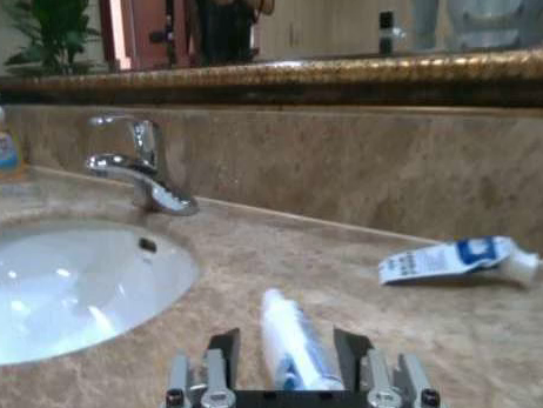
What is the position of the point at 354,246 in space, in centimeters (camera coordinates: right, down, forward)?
(10.6, 4.1, 49.0)

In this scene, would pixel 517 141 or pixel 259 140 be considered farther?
pixel 259 140

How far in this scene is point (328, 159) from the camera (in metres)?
0.557

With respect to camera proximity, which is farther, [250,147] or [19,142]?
[19,142]

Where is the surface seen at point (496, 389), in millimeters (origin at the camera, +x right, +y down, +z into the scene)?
(160, 99, 266)

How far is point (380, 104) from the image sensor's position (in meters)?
0.510

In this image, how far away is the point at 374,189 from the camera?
52.4 cm

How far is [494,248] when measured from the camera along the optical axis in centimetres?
39.0

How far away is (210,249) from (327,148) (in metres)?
0.199

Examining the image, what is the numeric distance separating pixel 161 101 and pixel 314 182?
339 millimetres

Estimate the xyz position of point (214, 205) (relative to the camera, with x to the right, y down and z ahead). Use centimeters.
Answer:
(-10.0, 0.2, 66.9)

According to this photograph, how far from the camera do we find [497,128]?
438 mm

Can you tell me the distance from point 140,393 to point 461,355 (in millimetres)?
250

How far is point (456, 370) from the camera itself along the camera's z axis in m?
0.285

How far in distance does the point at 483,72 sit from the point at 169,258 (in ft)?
1.505

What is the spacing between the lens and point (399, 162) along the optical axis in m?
0.502

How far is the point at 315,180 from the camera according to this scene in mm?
571

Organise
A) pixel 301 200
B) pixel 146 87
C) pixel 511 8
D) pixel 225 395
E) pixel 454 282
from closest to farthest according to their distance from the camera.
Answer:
pixel 225 395, pixel 454 282, pixel 301 200, pixel 146 87, pixel 511 8

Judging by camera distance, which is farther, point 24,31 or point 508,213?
point 24,31

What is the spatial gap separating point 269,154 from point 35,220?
44.5 centimetres

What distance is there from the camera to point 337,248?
0.488 metres

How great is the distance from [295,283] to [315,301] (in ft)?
0.123

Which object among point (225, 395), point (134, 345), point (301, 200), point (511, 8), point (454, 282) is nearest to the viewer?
point (225, 395)
